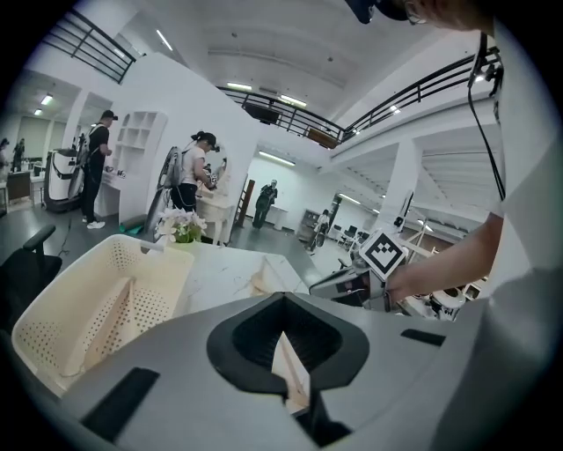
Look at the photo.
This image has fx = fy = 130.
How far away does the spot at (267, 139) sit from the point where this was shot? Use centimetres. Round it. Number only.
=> 305
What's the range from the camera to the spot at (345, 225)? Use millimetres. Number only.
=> 4882
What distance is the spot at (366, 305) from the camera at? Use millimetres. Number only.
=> 207
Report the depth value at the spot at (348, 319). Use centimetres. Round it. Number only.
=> 6
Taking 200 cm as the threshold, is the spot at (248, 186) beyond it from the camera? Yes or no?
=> yes
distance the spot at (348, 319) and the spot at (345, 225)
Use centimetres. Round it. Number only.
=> 541
